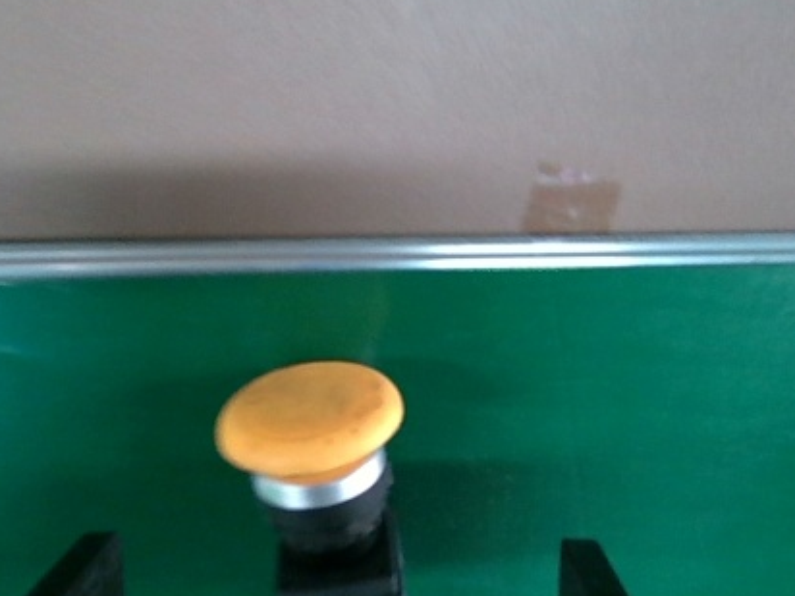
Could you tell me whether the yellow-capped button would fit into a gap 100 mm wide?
yes
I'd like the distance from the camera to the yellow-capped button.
163 mm
